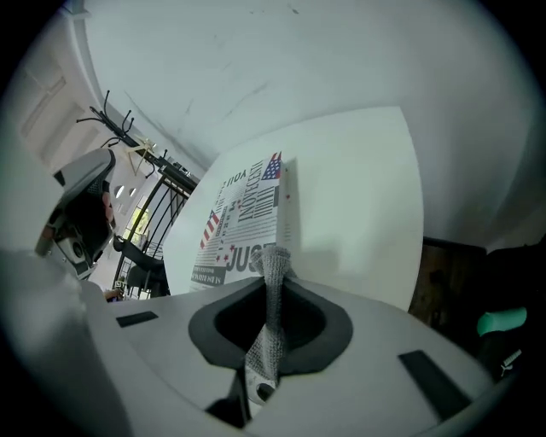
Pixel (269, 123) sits 37.3 cm from the camera.
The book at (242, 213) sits 19.2 cm from the camera.
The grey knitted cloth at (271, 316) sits 8.9 cm from the camera.
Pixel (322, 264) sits 12.5 cm from the camera.
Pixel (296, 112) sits 30.0 cm from the camera.
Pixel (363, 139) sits 17.0 cm from the camera.
